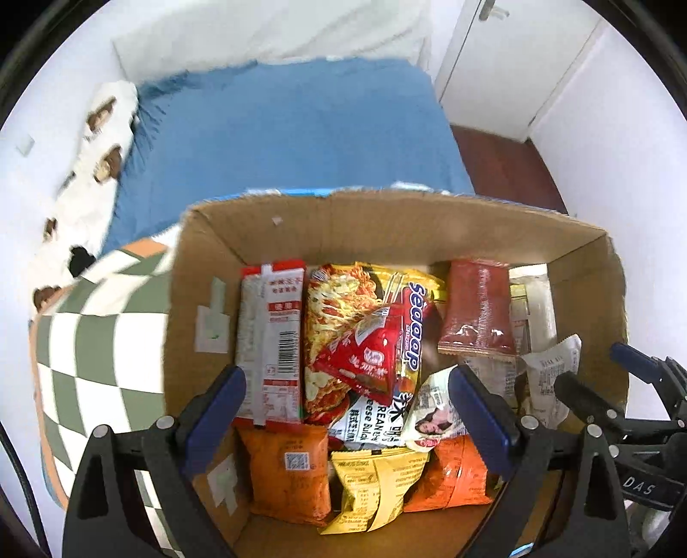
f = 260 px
Estimate the camera's range to the spot at pixel column 255, row 423. around 6.7 inches
How far from the camera would you say the spot at pixel column 515, row 255 is? around 8.0 inches
If you measured straight from the spot at pixel column 255, row 423 to the spot at pixel column 515, row 255 with a ruler, what would you get? around 10.2 inches
how far past the spot at pixel column 445, row 428 is the spot at pixel column 333, row 113, depth-wise around 22.7 inches
